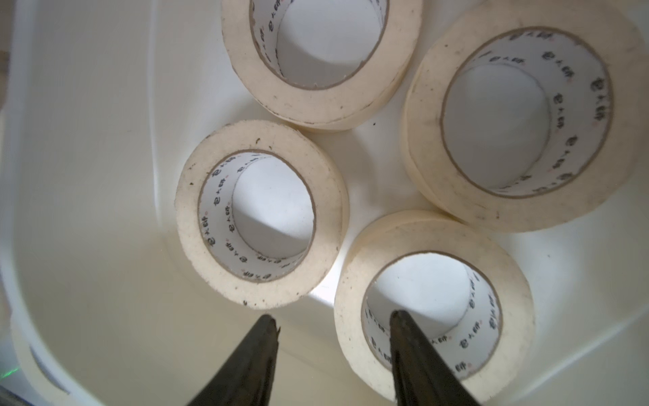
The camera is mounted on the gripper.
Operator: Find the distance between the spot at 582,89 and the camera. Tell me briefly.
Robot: Somewhere near 127 millimeters.
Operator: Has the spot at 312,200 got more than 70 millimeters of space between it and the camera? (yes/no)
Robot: yes
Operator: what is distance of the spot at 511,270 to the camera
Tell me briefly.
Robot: About 131 millimeters from the camera.
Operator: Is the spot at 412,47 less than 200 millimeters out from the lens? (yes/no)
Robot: yes
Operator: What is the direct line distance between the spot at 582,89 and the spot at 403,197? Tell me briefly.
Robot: Around 111 millimeters.
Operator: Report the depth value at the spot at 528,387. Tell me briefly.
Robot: Approximately 153 millimeters.
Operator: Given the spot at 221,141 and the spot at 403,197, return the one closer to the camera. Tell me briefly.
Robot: The spot at 221,141 is in front.
